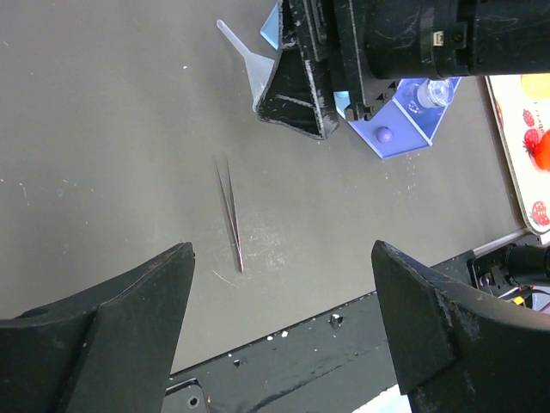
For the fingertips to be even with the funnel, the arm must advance 27 centimetres.
